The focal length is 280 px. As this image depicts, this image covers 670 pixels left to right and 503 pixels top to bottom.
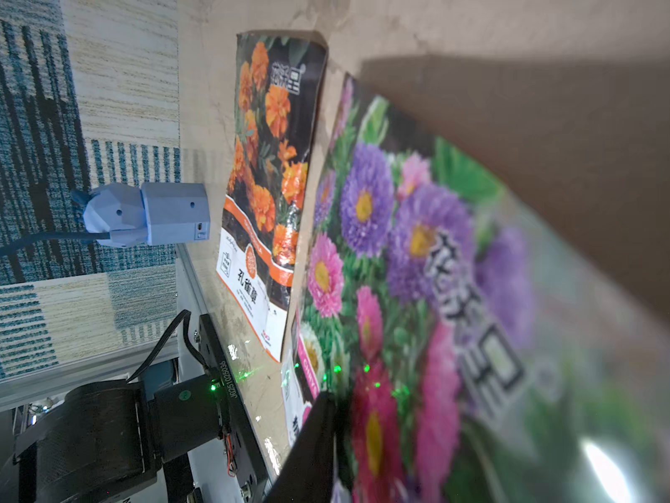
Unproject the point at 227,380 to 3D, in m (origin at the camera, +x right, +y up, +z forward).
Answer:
(-0.113, -0.129, 0.314)

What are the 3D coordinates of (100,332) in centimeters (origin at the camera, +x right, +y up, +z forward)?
(-43.3, -14.0, 56.2)

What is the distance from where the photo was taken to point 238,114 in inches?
7.71

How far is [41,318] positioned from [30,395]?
0.442 ft

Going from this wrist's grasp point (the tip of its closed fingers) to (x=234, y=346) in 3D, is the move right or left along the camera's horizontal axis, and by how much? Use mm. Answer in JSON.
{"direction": "left", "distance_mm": 106}

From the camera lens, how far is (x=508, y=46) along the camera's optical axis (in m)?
0.060

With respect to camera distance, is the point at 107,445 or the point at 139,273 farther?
the point at 139,273

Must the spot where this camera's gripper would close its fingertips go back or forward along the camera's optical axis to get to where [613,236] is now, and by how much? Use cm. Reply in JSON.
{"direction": "back", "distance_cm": 4.5}

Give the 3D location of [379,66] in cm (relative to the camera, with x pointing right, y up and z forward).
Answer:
(1.5, 5.7, 9.2)

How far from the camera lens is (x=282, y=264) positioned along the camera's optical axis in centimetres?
16.6

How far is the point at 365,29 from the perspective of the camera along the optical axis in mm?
96

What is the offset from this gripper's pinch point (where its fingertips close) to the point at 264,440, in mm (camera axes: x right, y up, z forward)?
(-67, -100, 151)

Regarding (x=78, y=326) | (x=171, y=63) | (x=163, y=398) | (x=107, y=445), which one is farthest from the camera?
(x=78, y=326)

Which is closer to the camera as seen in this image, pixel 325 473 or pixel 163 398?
pixel 325 473

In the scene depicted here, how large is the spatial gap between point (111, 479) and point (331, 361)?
25.6 cm

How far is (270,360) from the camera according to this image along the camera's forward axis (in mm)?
213

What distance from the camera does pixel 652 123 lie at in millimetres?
44

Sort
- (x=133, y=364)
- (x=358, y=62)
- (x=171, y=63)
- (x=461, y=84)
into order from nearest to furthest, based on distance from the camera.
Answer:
1. (x=461, y=84)
2. (x=358, y=62)
3. (x=171, y=63)
4. (x=133, y=364)

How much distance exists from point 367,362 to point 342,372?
1.4 cm

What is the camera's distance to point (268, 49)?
0.476 ft

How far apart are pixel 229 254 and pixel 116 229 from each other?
0.384 feet

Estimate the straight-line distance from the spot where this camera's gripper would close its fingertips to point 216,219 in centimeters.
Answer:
24.5

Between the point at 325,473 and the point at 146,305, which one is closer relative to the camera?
the point at 325,473

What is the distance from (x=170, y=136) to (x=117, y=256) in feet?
0.703

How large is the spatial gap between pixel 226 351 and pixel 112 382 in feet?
0.320

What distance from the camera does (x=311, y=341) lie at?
11.1 centimetres

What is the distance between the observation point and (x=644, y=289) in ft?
0.156
